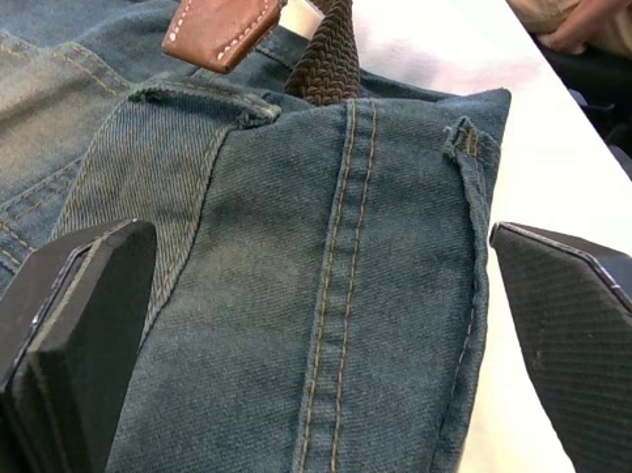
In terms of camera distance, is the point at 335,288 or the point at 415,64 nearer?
the point at 335,288

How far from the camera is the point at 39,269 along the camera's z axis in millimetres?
69

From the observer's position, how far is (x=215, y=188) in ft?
0.536

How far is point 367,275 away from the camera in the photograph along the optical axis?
6.02 inches

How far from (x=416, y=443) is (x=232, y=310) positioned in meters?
0.058

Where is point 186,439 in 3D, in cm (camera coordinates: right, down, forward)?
(-3.0, 4.7, 11.6)

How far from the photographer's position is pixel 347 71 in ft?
0.669

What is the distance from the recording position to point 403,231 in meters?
0.162

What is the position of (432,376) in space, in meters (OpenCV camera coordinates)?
(0.030, 0.037, 0.136)

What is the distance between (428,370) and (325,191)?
0.063 m

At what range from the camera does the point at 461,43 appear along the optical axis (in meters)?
0.304

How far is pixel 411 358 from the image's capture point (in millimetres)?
138

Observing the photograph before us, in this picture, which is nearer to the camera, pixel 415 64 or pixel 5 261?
pixel 5 261

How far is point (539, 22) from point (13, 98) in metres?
0.998

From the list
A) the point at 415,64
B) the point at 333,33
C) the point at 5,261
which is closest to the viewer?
the point at 5,261

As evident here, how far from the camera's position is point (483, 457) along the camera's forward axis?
0.451 feet

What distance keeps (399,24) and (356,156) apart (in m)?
0.174

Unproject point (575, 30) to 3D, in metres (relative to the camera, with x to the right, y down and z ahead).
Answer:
(0.459, -0.366, 0.931)

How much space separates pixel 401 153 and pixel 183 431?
110 millimetres

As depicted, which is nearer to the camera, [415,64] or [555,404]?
[555,404]

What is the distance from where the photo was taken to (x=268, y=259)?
0.504 ft

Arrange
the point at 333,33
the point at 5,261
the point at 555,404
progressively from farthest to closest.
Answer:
the point at 333,33 → the point at 5,261 → the point at 555,404

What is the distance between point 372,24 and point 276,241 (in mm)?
199
